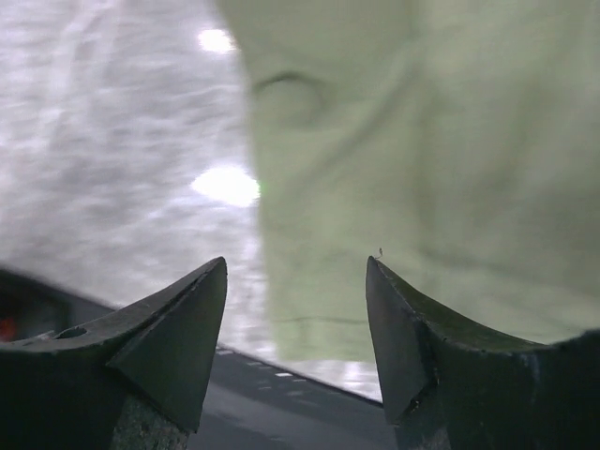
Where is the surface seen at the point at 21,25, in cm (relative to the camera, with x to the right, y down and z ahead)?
(-22.1, -15.2, 28.2)

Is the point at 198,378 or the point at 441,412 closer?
the point at 441,412

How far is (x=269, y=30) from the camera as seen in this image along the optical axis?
233mm

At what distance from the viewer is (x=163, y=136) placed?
27.2cm

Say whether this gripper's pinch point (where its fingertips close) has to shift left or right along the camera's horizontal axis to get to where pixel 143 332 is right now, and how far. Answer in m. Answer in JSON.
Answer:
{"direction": "left", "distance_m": 0.030}

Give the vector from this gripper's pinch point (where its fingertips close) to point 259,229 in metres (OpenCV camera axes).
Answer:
(-0.030, -0.014, 0.119)

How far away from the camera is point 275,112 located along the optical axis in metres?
0.245

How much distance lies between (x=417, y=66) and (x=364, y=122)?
1.74 inches

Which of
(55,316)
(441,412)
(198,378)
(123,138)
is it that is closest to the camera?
(441,412)

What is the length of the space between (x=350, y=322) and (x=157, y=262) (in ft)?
0.531

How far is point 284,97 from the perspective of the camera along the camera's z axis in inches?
9.48

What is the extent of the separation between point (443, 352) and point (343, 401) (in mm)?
248

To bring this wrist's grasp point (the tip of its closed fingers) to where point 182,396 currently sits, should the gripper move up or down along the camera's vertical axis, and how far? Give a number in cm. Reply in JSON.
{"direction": "down", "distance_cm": 2.8}

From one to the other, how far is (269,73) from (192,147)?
7.8 cm

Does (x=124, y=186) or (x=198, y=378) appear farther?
(x=124, y=186)

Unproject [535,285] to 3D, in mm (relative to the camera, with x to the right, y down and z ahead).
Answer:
(142, 39, 226)

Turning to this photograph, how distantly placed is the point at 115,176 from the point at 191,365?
23.3cm

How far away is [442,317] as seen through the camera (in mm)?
88

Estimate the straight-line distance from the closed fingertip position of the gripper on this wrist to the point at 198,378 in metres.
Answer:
0.055

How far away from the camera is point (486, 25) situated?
202 millimetres

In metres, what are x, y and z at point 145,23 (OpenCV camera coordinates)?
(-0.113, -0.139, 0.255)

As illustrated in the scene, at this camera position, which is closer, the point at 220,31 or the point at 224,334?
the point at 220,31

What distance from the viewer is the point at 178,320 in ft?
0.315

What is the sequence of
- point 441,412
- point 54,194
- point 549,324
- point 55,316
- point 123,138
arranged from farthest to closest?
point 55,316, point 54,194, point 123,138, point 549,324, point 441,412

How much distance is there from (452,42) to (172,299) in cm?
20.3

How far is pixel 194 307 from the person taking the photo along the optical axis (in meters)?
0.108

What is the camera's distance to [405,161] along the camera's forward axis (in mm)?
230
